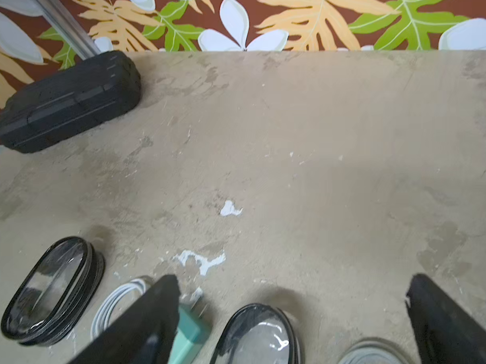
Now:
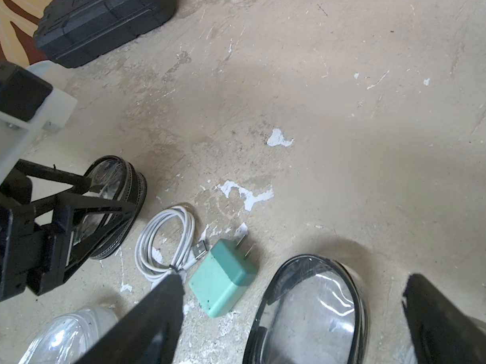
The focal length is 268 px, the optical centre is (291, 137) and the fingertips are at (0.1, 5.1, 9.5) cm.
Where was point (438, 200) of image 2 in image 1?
[351, 247]
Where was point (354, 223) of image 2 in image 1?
[291, 274]
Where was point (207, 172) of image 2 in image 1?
[165, 244]
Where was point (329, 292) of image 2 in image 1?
[272, 337]
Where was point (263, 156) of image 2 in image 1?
[217, 225]
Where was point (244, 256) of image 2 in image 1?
[199, 316]
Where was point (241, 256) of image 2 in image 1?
[196, 316]
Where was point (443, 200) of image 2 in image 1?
[355, 247]
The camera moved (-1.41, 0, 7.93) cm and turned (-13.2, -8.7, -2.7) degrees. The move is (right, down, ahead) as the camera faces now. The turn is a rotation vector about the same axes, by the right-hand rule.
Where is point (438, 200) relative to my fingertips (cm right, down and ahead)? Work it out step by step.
Same point in image 1: (351, 247)
Lens distortion: small
Corrected for the turn = (351, 247) rotated by (13.2, 8.7, 2.7) degrees = (386, 187)
Shift in x = 386 - 438 = -52 px
Pixels from centre = 386 - 291 = 95 px
Depth = (focal length · move right - pixels from centre · move ahead) / shift = (268 · (-1.41) - 95 · 7.93) / (-52) = (-377.88 - 753.35) / (-52) = -1131.23 / (-52) = 21.8 cm
Right of the camera ≈ 11.9 cm
Down from the camera ≈ 4.7 cm
Offset = (right, down, depth) - fingertips = (11.9, 4.7, 21.8) - (0.1, 5.1, 9.5) = (11.8, -0.4, 12.3) cm
Would the fingertips close on that exact spot? no
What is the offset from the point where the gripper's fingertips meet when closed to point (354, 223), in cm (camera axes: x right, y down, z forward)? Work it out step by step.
Same point in image 1: (291, 274)
Lens distortion: small
Corrected for the turn = (291, 274) rotated by (13.2, 8.7, 2.7) degrees = (326, 205)
Shift in x = 326 - 354 = -28 px
Pixels from centre = 326 - 291 = 35 px
Depth = (focal length · move right - pixels from centre · move ahead) / shift = (268 · (-1.41) - 35 · 7.93) / (-28) = (-377.88 - 277.55) / (-28) = -655.43 / (-28) = 23.4 cm
Right of the camera ≈ 5.4 cm
Down from the camera ≈ 7.0 cm
Offset = (right, down, depth) - fingertips = (5.4, 7.0, 23.4) - (0.1, 5.1, 9.5) = (5.3, 1.9, 13.9) cm
Would the fingertips close on that exact spot? no
